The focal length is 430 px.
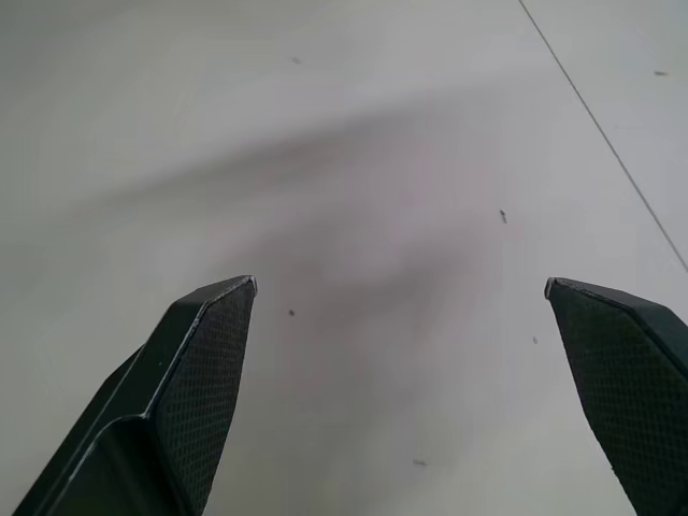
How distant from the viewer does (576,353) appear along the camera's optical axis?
0.293 feet

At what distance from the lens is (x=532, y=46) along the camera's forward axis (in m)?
0.25

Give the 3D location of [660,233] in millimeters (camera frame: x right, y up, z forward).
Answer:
(175, 13, 228)

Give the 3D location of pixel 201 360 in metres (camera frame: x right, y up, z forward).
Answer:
(-0.023, -0.017, 0.071)

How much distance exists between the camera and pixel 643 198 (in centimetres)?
23.3

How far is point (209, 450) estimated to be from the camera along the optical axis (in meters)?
0.07

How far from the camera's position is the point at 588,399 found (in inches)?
3.33

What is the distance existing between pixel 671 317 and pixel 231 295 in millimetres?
80

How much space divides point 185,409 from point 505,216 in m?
0.17

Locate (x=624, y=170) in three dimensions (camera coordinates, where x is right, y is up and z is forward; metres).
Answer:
(0.162, 0.049, 0.237)

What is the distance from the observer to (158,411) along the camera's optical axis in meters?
0.06

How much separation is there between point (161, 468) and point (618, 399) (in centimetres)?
7.7

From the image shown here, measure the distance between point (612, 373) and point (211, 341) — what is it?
0.07 m

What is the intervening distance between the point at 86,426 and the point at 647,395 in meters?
0.09

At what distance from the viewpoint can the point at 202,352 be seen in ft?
0.23

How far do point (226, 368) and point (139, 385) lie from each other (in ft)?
0.07

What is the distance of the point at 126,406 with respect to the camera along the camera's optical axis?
0.06m

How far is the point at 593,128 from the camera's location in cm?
24.2
